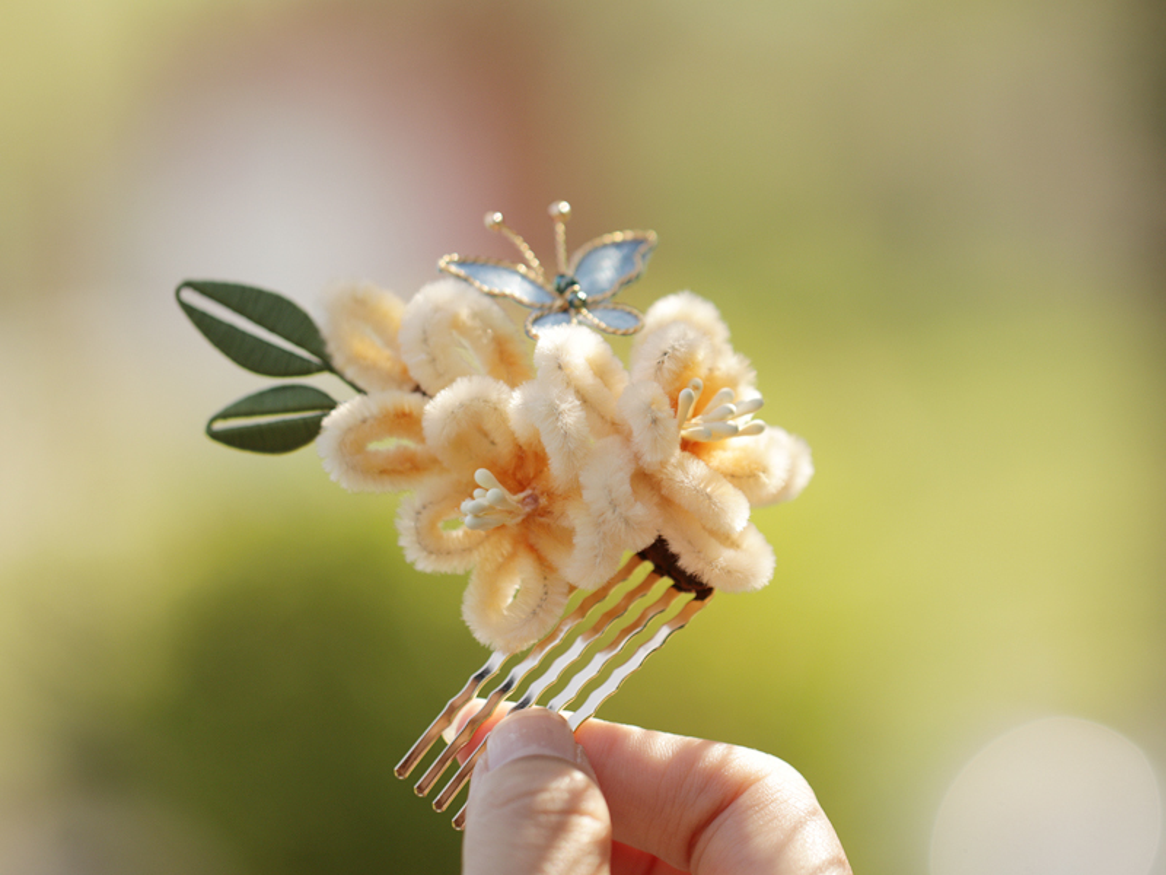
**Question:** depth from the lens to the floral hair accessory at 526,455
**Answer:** Approximately 11.1 centimeters.

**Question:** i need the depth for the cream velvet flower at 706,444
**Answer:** 11.5 centimeters.

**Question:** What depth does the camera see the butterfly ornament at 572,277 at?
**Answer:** Roughly 12.5 centimeters.

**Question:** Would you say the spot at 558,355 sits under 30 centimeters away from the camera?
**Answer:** Yep

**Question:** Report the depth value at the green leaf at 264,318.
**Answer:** 12.1 centimeters.

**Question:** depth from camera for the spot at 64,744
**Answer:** I'd say 16.9 centimeters.

